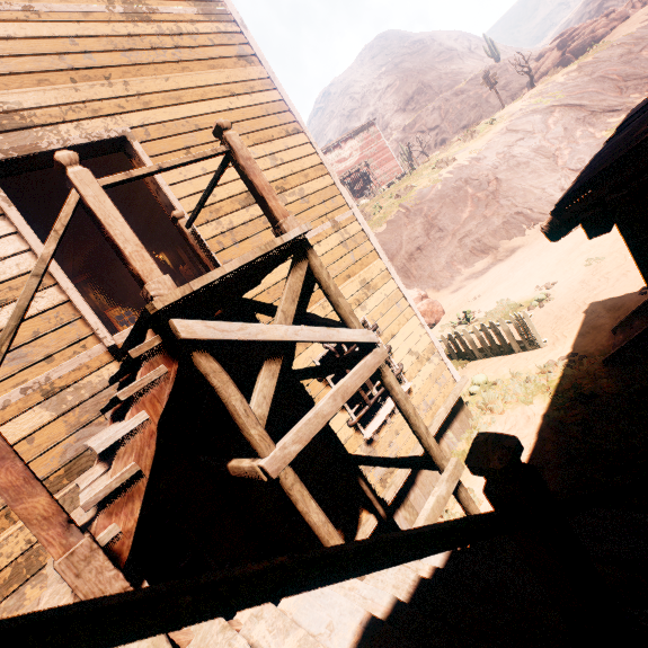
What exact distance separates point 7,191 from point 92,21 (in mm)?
3861

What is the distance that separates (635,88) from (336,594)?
3031 cm

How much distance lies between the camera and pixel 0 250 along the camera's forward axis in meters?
3.65

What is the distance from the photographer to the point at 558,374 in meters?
7.45

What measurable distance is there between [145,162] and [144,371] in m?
3.41

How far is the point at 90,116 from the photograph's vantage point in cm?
450

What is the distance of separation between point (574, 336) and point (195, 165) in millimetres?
8609

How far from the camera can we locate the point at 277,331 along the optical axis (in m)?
2.89

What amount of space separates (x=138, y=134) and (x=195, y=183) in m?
0.89

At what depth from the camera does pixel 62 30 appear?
4.58 meters

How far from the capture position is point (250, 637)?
1.86m

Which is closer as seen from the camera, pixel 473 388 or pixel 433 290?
pixel 473 388

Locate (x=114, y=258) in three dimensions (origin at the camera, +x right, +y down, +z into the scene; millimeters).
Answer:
(-7698, -2404, 13203)

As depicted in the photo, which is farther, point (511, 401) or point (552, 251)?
point (552, 251)

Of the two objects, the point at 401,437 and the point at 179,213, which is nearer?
the point at 179,213

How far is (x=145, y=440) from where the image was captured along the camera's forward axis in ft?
7.75

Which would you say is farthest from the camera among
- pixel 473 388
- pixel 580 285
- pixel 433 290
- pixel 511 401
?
pixel 433 290

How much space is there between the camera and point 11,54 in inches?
164

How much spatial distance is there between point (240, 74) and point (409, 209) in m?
17.6

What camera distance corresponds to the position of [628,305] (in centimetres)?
813

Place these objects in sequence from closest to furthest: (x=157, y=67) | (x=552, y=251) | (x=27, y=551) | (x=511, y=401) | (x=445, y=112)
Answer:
(x=27, y=551), (x=157, y=67), (x=511, y=401), (x=552, y=251), (x=445, y=112)

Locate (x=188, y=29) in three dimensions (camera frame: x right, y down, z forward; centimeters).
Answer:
(-213, -464, 573)

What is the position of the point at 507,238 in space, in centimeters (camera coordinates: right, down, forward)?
(970, -452, 1920)
